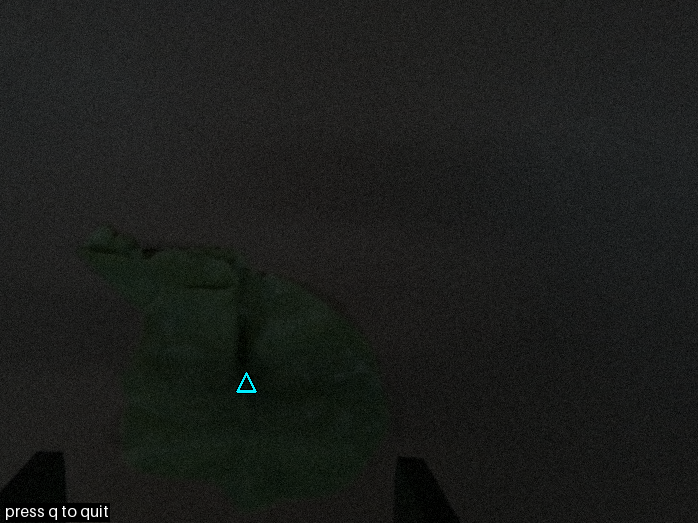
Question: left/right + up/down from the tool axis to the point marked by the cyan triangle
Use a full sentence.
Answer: The offset is 0.2 cm to the right and 1.1 cm up.

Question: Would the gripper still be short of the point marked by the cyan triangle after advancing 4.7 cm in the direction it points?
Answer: Yes

